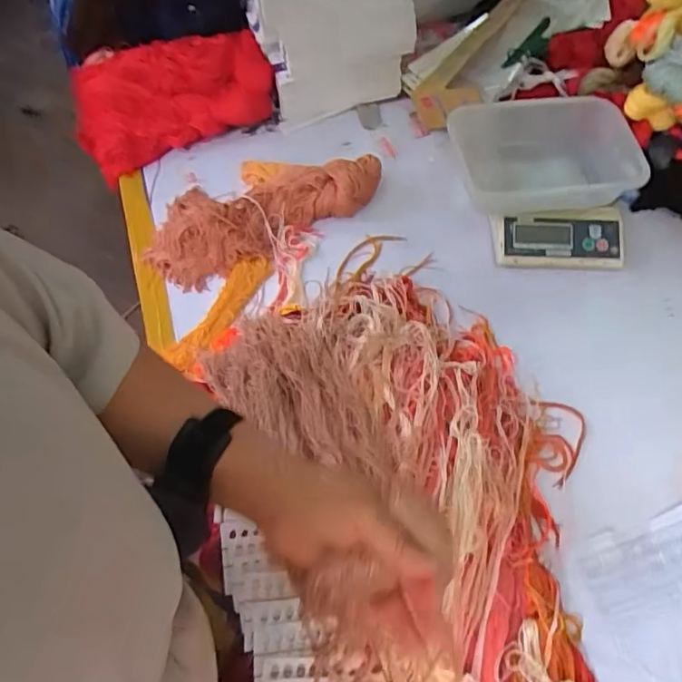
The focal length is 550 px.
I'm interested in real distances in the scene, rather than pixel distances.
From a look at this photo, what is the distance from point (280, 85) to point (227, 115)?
115 millimetres

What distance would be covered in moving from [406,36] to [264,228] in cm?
42.4

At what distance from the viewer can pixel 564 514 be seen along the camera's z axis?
0.714 meters

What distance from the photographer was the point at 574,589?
2.199 feet

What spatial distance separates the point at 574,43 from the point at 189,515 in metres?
1.046

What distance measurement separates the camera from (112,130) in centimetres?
102.0

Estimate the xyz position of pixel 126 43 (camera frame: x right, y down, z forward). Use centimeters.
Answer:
(-43.2, -60.1, 111.8)

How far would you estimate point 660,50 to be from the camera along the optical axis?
85.4 cm

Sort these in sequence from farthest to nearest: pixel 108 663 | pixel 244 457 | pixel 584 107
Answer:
pixel 584 107
pixel 244 457
pixel 108 663

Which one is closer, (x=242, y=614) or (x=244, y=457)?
(x=244, y=457)

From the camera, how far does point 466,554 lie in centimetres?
62.0

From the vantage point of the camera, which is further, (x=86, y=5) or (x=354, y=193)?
(x=86, y=5)

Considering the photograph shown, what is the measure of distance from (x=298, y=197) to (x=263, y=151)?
0.169 metres

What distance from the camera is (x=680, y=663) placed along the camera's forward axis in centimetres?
62.8

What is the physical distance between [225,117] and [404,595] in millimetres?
908

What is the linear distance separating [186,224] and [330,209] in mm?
237

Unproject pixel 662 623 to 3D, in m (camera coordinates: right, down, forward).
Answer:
(0.377, 0.332, 0.651)

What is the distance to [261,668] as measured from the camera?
0.559 meters

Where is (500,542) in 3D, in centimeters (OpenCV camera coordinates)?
(18.2, 23.1, 63.5)

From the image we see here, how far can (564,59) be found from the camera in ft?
3.297

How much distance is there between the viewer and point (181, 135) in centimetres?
101.7

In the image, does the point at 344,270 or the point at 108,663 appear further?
the point at 344,270

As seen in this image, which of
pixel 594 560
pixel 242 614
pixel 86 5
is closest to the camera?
pixel 242 614
